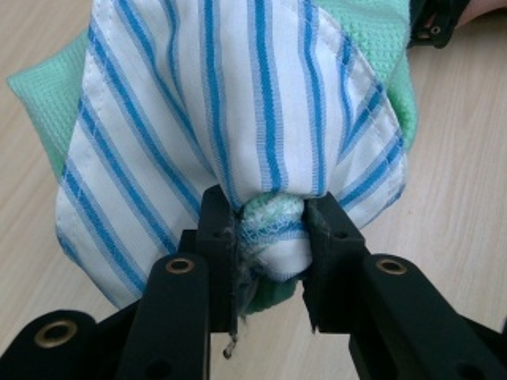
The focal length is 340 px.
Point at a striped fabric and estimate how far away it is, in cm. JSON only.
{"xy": [235, 102], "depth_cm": 8.3}
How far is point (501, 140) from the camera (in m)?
0.269
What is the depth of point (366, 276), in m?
0.069
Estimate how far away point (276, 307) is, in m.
0.223
